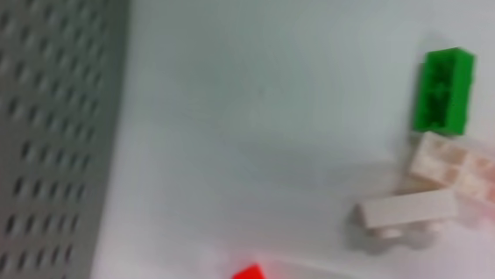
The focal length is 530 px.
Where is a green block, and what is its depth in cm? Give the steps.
Location: (442, 90)
Edge pixels: (436, 132), (450, 48)
Size in pixels = √((450 - 436)² + (132 - 48)²) = 85 px
True size ≈ 3.2 cm
Distance from the camera = focal length · true size / size in pixels = 530 · 3.2 / 85 = 20.0 cm
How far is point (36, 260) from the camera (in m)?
0.158
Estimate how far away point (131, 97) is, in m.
0.227
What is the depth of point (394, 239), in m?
0.199
